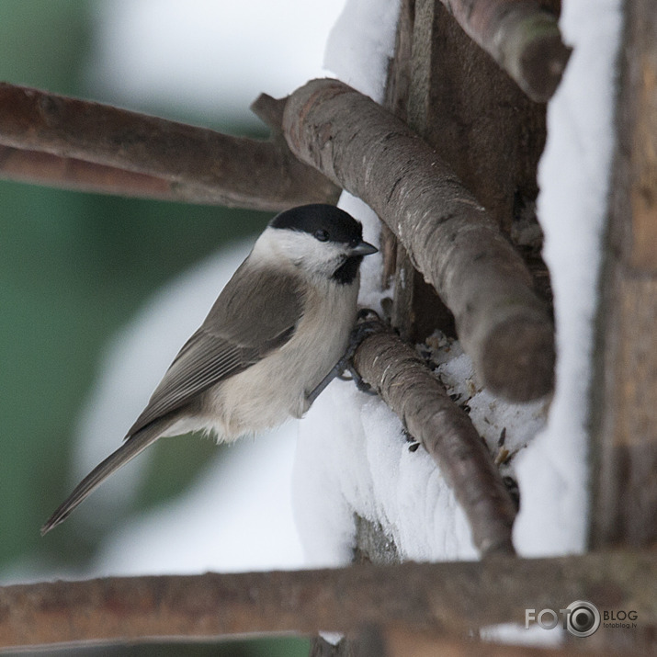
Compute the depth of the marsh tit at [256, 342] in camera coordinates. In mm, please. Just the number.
346
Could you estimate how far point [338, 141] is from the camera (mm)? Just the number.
294
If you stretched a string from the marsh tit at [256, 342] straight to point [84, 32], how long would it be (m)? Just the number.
0.116
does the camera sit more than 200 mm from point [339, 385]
Yes
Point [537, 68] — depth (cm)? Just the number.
20.2
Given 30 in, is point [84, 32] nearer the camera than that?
Yes
